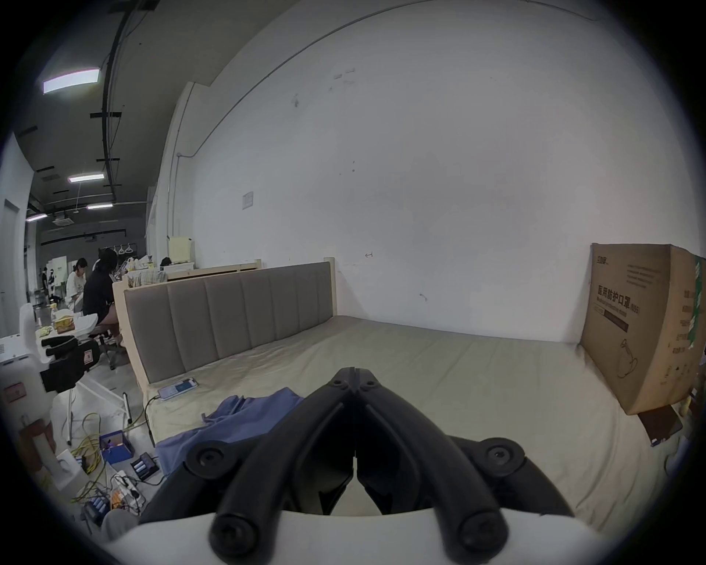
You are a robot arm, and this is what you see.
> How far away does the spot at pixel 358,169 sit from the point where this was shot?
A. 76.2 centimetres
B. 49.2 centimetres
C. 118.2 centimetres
C
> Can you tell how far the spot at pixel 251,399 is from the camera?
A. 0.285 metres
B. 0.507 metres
B
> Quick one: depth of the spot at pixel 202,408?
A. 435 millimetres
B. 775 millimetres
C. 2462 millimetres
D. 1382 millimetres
A
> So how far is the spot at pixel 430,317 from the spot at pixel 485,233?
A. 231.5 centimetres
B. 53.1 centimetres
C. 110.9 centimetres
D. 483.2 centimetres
B
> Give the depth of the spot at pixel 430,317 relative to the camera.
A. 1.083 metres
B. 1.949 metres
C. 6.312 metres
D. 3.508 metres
A
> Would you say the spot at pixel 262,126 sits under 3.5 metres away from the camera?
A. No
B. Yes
B
